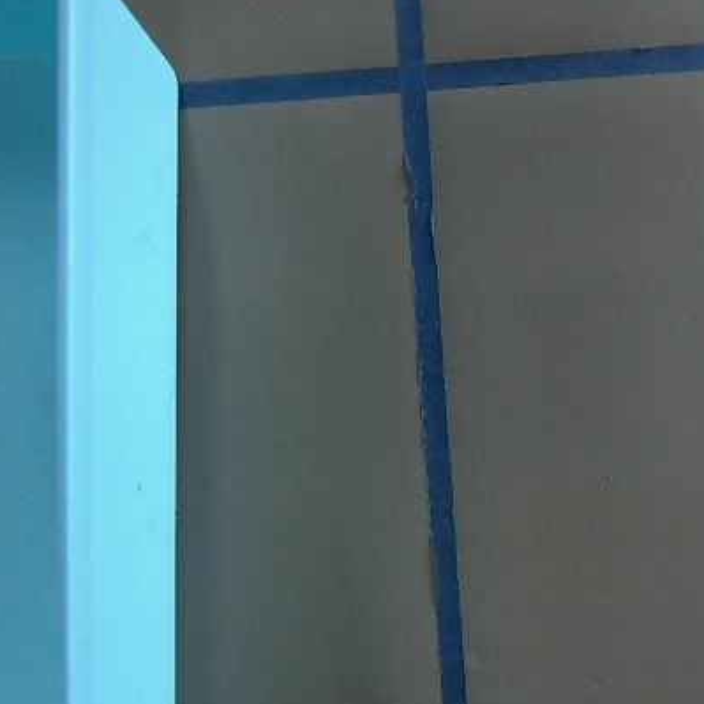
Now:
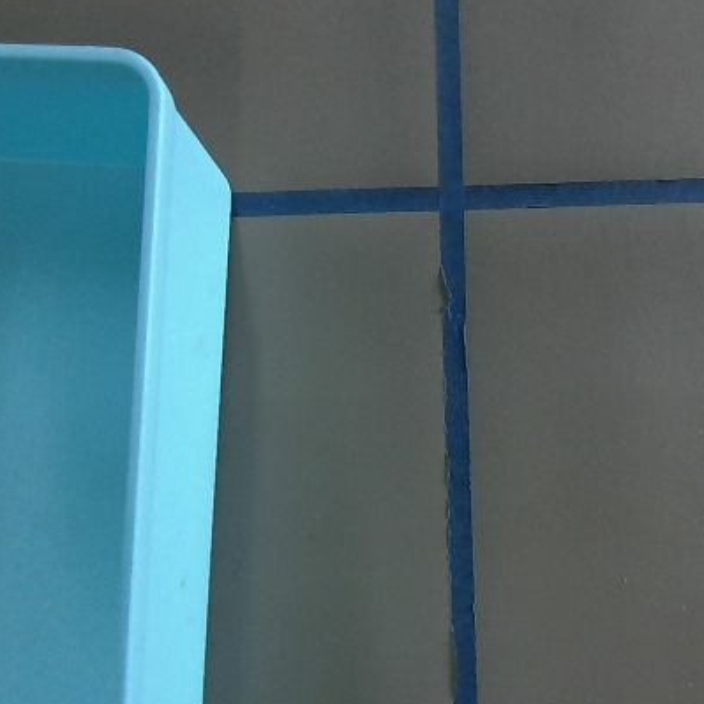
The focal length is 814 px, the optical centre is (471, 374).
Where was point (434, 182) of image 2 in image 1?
[394, 62]
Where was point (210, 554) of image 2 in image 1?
[176, 466]
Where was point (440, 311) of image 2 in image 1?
[405, 200]
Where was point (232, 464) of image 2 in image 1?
[193, 371]
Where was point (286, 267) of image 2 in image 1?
[240, 159]
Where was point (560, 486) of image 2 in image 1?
[539, 381]
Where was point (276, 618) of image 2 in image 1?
[248, 529]
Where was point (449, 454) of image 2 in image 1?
[420, 352]
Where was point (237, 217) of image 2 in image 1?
[185, 109]
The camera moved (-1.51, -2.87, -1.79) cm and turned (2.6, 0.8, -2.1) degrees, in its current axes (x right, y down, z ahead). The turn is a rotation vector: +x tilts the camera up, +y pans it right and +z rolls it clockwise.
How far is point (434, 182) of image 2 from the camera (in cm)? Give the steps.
Match in image 1: (394, 62)
Lens distortion: small
With the camera's turn undone = (394, 62) rotated by (-2.6, -0.8, 2.1) degrees = (395, 101)
Disparity in y = 101 - 182 = -81 px
Pixels from centre = 101 - 374 = -273 px
Depth = (focal length * move down - pixels from centre * move ahead) / disparity = (814 * (-2.87) - (-273) * (-1.79)) / (-81) = (-2336.18 - 488.67) / (-81) = -2824.85 / (-81) = 34.9 cm
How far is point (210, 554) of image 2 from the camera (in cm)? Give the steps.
Match in image 1: (176, 466)
Lens distortion: small
With the camera's turn undone = (176, 466) rotated by (-2.6, -0.8, 2.1) degrees = (157, 493)
Disparity in y = 493 - 554 = -61 px
Pixels from centre = 493 - 374 = 119 px
Depth = (focal length * move down - pixels from centre * move ahead) / disparity = (814 * (-2.87) - 119 * (-1.79)) / (-61) = (-2336.18 - (-213.01)) / (-61) = -2123.17 / (-61) = 34.8 cm
